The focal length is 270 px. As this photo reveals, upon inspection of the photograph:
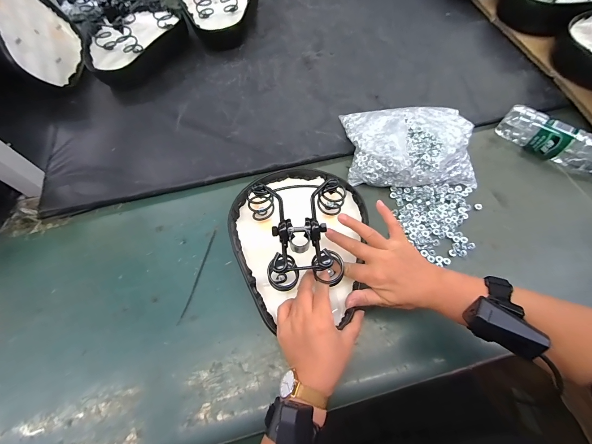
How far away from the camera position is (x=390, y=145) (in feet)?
1.678

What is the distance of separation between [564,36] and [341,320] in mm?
794

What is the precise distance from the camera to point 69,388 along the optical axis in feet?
1.296

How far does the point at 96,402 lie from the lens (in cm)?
39.2

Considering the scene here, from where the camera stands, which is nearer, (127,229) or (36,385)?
(36,385)

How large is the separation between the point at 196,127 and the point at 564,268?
75.0cm

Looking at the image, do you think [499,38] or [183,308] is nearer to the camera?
[183,308]

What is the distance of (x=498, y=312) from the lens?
28.4cm

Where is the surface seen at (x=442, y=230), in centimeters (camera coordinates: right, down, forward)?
(26.4, 1.6, 48.9)

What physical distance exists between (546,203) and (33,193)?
0.998 metres

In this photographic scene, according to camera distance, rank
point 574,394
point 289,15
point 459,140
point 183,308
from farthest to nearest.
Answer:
point 289,15
point 459,140
point 183,308
point 574,394

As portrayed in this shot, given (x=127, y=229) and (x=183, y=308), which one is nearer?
(x=183, y=308)

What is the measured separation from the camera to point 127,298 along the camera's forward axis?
17.93 inches

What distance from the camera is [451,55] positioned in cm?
68.2

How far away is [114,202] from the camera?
0.524 meters

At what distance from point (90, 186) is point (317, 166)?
0.452m

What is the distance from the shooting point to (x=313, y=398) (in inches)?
12.27

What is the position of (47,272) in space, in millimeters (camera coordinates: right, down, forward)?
(-444, 90, 484)

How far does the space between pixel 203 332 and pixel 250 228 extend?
18.1 cm

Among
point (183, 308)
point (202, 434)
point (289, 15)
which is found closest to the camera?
point (202, 434)

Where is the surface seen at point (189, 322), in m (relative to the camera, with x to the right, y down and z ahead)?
(-0.174, 0.164, 0.440)

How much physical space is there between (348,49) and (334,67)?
0.274 ft

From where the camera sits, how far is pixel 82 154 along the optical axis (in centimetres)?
56.8
